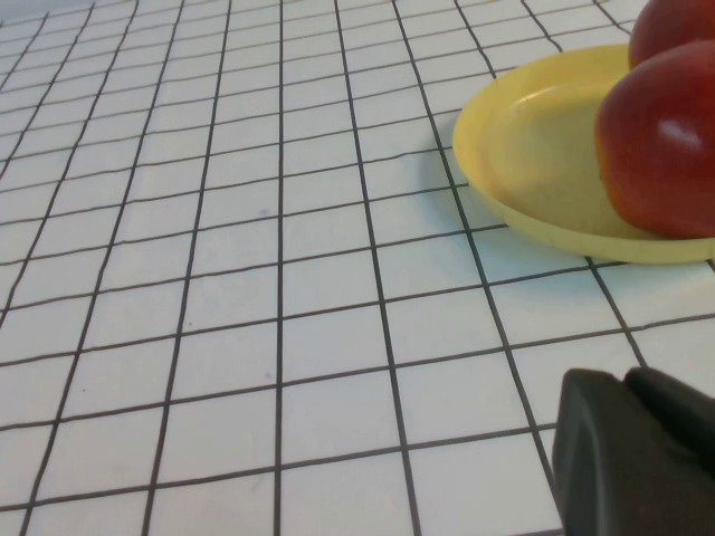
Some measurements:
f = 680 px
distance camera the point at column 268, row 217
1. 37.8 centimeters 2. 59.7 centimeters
1
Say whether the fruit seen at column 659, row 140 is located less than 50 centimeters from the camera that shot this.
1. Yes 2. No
1
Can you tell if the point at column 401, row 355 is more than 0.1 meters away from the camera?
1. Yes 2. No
1
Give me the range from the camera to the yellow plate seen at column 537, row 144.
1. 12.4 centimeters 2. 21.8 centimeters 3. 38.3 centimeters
3
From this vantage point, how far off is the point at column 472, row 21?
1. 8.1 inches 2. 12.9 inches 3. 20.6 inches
3
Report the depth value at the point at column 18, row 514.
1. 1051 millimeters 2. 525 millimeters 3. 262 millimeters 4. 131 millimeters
3
